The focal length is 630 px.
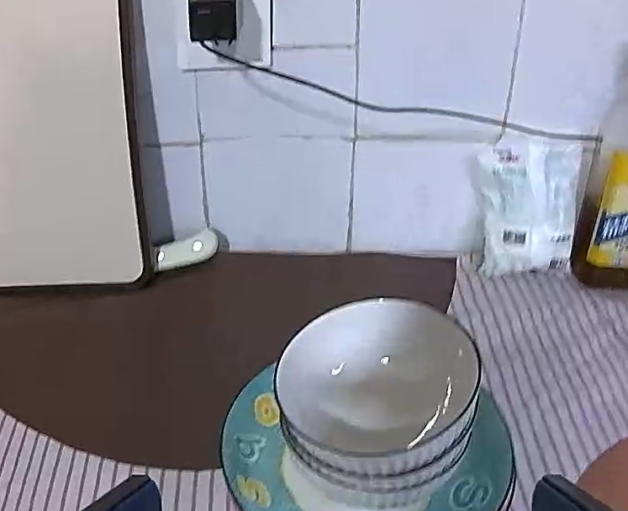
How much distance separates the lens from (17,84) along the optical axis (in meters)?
0.53

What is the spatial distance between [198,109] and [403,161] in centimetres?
21.2

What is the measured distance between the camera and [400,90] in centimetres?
59.3

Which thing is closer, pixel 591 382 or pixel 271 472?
pixel 271 472

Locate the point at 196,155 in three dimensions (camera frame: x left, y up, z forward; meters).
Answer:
(0.120, 0.104, 0.629)

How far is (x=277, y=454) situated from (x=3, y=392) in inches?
10.46

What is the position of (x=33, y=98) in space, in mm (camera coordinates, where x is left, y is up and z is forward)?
(265, 154, 541)

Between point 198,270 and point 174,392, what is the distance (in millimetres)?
173

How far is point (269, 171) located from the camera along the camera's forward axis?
642mm

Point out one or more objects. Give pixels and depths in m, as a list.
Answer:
- white packet [527, 209]: 0.614 m
- teal plate [468, 503]: 0.384 m

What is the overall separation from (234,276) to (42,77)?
0.28 meters

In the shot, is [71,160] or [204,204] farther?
[204,204]

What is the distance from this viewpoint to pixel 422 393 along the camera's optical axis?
357 mm

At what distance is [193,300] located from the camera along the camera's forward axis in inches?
23.98

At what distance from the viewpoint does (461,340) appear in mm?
368

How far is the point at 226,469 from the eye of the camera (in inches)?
15.25

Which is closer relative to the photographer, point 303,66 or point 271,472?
point 271,472

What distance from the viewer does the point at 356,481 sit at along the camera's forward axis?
1.115 feet
